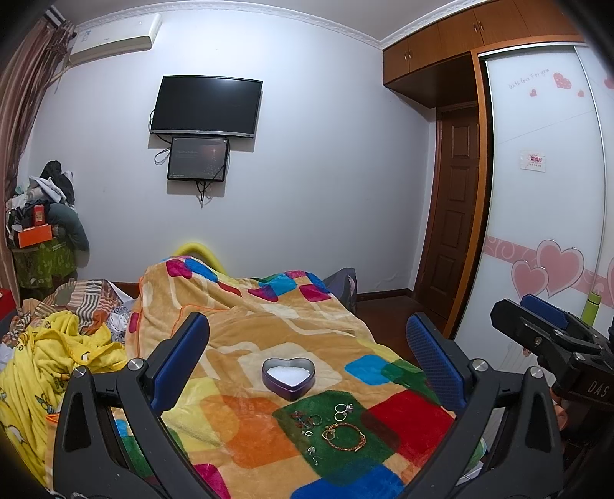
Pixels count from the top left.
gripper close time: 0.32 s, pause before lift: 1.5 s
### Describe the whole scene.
A bedroom is seen from behind black and blue gripper jaws, with a colourful cover on the bed and an open container and some jewellery lying on it. Two dark screens and an air conditioner are mounted on the far wall. Clothes and fabrics are piled on the left, and a wardrobe and a wooden door are on the right.

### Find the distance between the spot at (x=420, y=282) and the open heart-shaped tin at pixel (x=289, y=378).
217.1 cm

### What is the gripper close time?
The gripper close time is 0.32 s.

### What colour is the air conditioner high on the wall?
White

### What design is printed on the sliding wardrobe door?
It has pink hearts and a pink band printed on it.

